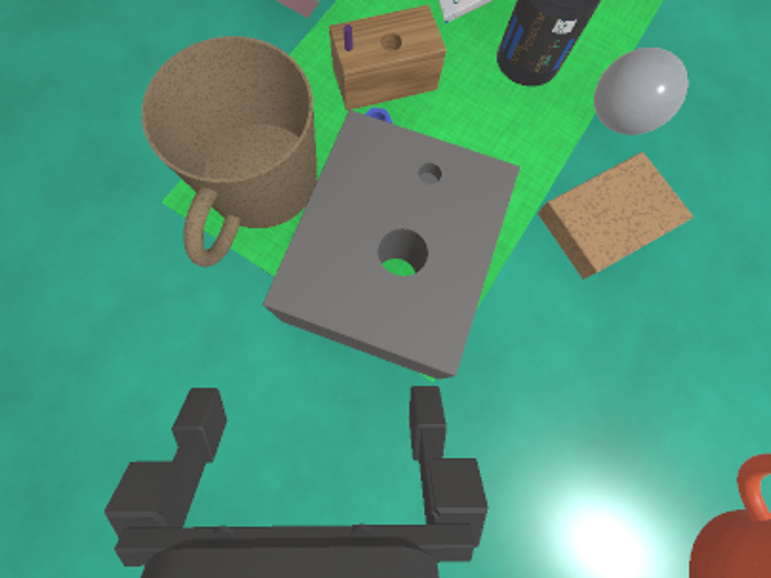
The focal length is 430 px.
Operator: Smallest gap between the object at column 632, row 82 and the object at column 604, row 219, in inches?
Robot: 0.5
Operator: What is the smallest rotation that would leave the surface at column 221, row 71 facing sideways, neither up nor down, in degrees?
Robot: 4
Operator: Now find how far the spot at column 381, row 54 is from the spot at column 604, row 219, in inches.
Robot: 7.4
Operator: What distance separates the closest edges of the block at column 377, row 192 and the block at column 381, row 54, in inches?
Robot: 1.6
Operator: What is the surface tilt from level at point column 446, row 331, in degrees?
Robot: 0
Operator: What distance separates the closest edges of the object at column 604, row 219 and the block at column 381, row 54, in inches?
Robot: 4.9
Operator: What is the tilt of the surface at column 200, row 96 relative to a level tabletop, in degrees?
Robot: 86
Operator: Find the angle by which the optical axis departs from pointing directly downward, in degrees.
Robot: 14
